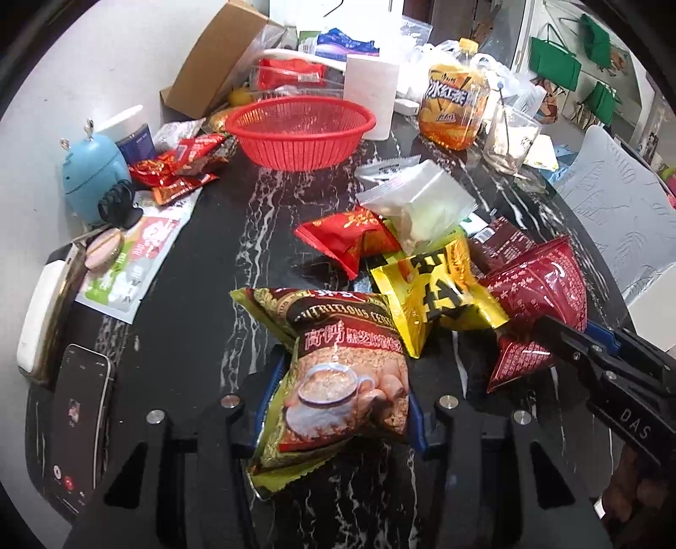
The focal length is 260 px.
(1) What is the distance between the camera and the spot at pixel <355, 250>, in inches? Just the number.
Solution: 7.0
(2) Ranking the spot at pixel <281, 182> and the spot at pixel <210, 124> by distance from the camera, which comes out farther?
Solution: spot at pixel <210, 124>
(3) delta depth the spot at pixel <145, 145> vs the spot at pixel <500, 295>, in inches? Just the number.
Solution: 4.0
(4) between the spot at pixel <217, 360> and the spot at pixel <302, 453> which is further from camera
Solution: spot at pixel <217, 360>
(5) How far is the spot at pixel <302, 453> located from the spot at pixel <145, 145>, in inches? Just the number.
Solution: 15.2
